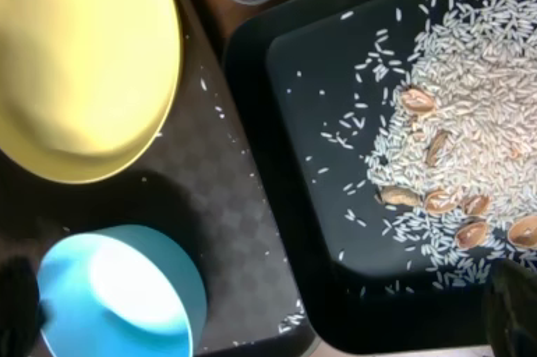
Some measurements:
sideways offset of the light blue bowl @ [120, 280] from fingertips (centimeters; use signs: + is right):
-9.6
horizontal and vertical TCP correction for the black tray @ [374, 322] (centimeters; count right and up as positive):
[6.9, -13.9]
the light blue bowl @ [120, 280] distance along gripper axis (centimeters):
17.4
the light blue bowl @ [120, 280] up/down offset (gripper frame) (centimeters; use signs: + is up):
-15.9
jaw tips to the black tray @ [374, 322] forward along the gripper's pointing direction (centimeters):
12.0
